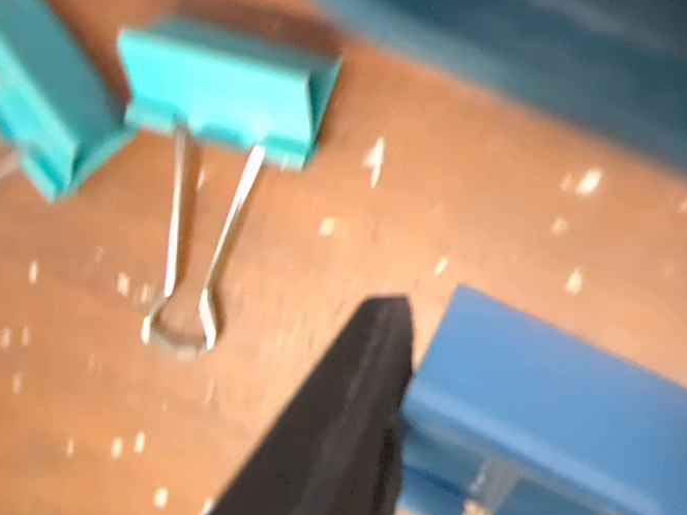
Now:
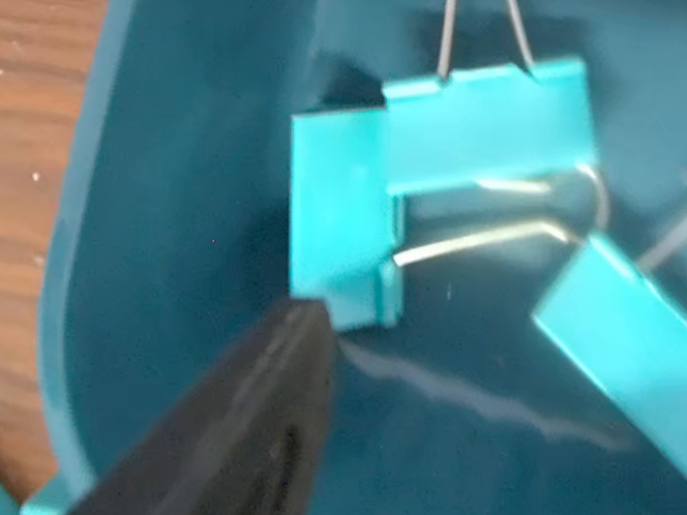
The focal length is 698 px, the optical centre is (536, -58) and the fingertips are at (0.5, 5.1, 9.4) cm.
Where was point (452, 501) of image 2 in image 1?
[557, 73]
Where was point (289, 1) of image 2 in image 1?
out of view
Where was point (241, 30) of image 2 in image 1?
out of view
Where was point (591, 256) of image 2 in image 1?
out of view
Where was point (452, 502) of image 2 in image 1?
[557, 74]
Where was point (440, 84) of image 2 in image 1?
out of view
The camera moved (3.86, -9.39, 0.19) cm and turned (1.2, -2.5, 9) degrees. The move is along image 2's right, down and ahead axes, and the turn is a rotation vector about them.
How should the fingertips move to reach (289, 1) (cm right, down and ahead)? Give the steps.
Same point in image 1: out of view, so can't triangulate
Estimated depth ~ 19.3 cm
Right of the camera = (x - centre x) * depth / focal length = (289 - 536) * 19.3 / 698 = -6.8 cm
Down from the camera = (y - centre y) * depth / focal length = (1 - (-58)) * 19.3 / 698 = 1.6 cm
From the fingertips = (right, down, depth) - fingertips = (-6.8, 1.6, 19.3) - (0.5, 5.1, 9.4) = (-7.3, -3.5, 9.9) cm
Between the fingers? no
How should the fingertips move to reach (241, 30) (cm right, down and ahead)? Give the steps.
Same point in image 1: out of view, so can't triangulate
Estimated depth ~ 17.6 cm
Right of the camera = (x - centre x) * depth / focal length = (241 - 536) * 17.6 / 698 = -7.4 cm
Down from the camera = (y - centre y) * depth / focal length = (30 - (-58)) * 17.6 / 698 = 2.2 cm
From the fingertips = (right, down, depth) - fingertips = (-7.4, 2.2, 17.6) - (0.5, 5.1, 9.4) = (-7.9, -2.9, 8.2) cm
Between the fingers? no
